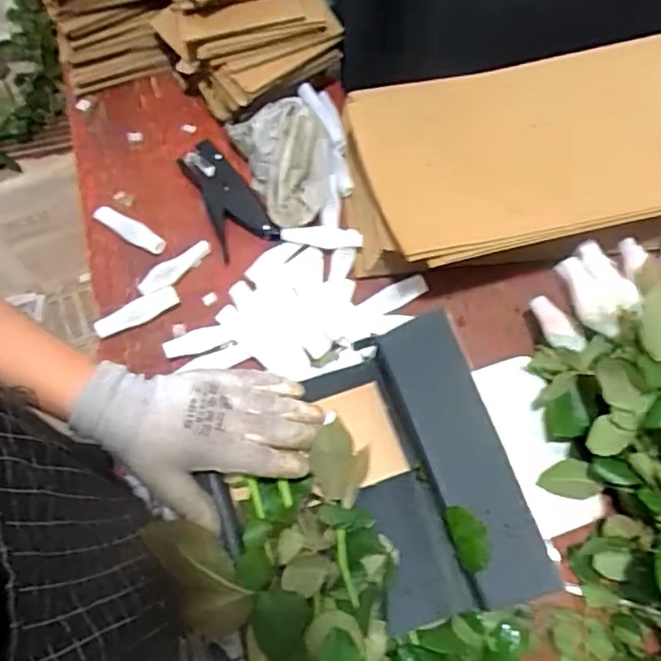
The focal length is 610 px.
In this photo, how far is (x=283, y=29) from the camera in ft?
2.292

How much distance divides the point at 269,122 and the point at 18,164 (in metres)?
1.379

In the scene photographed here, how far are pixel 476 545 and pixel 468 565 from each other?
0.072ft

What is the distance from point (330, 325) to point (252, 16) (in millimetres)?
375

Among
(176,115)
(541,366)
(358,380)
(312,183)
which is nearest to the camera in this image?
(358,380)

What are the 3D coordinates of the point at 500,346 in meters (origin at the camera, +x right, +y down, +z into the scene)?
(0.185, 0.018, 0.659)

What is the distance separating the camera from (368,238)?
0.735 metres

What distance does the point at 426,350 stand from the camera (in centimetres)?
45.3

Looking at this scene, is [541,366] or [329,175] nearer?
[541,366]

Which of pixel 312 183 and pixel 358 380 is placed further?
pixel 312 183

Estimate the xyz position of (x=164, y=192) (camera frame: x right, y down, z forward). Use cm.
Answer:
(-20.2, -16.7, 73.7)

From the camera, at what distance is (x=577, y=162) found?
2.338ft

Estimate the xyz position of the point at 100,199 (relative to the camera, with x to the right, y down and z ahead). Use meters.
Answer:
(-0.281, -0.160, 0.743)

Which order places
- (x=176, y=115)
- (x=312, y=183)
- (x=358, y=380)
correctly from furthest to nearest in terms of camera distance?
(x=176, y=115) > (x=312, y=183) > (x=358, y=380)

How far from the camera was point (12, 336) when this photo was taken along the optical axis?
1.427 ft

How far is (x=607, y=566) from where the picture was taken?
1.893ft

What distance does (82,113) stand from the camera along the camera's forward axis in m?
0.787

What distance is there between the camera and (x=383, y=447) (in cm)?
49.7

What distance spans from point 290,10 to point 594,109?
362 millimetres

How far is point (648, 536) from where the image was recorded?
0.565 m

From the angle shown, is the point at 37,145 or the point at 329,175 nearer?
the point at 329,175

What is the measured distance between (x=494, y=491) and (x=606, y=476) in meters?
0.193

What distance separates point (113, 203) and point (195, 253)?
13.7 centimetres
